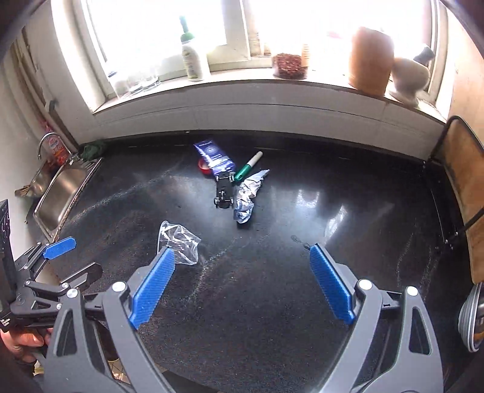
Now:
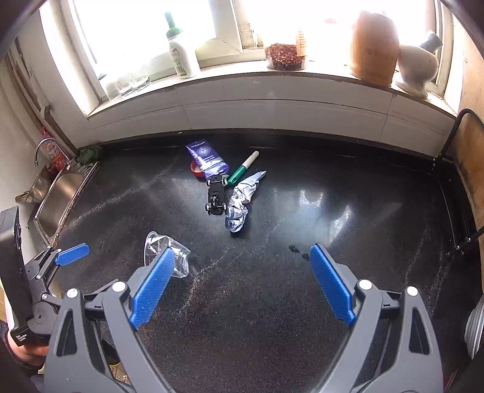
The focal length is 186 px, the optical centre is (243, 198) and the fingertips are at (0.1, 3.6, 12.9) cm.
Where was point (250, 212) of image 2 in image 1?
[256, 206]
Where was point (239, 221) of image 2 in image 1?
[246, 213]
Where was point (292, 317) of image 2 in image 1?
[295, 301]
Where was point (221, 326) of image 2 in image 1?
[229, 311]
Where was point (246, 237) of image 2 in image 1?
[252, 229]
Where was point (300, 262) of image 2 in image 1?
[301, 251]
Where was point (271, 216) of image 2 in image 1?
[274, 210]
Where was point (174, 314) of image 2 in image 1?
[183, 301]
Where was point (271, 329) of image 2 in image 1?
[276, 312]
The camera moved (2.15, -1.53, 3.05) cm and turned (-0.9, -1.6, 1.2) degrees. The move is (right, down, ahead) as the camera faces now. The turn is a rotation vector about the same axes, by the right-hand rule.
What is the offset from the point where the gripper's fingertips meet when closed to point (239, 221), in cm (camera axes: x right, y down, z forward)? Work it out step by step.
Match in image 1: (246, 213)
Lens distortion: too large to triangulate
Estimated depth ≈ 30.0 cm
Right of the camera = (x - centre x) × depth / focal length = (239 - 243) × 30.0 / 186 = -0.6 cm
Down from the camera = (y - centre y) × depth / focal length = (221 - 198) × 30.0 / 186 = 3.7 cm
From the fingertips = (right, down, depth) - fingertips = (-0.6, 3.7, 30.0) - (0.1, 3.6, 12.9) = (-0.7, 0.1, 17.1) cm
Would the fingertips close on that exact spot? no
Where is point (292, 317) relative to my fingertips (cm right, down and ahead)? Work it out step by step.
Match in image 1: (295, 301)
Lens distortion: too large to triangulate
Estimated depth ≈ 21.7 cm
Right of the camera ≈ 6.9 cm
Down from the camera ≈ 17.0 cm
From the fingertips = (right, down, depth) - fingertips = (6.9, 17.0, 21.7) - (0.1, 3.6, 12.9) = (6.8, 13.4, 8.8) cm
Would the fingertips close on that exact spot? no
